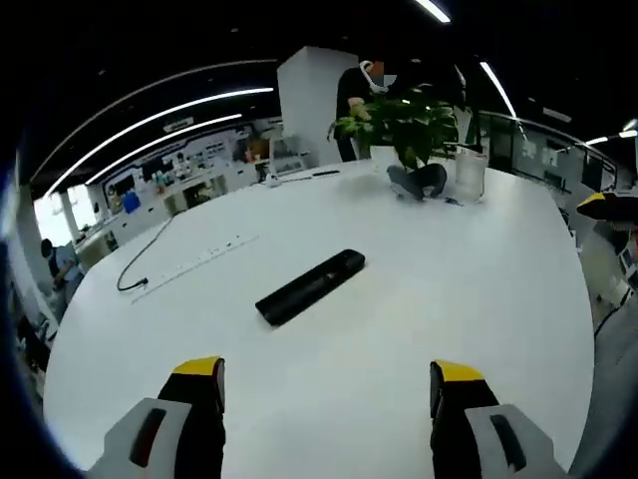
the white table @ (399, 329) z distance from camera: 18.9 cm
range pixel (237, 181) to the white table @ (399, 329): 255.4 cm
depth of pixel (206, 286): 28.2 cm
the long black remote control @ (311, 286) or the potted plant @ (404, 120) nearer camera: The long black remote control
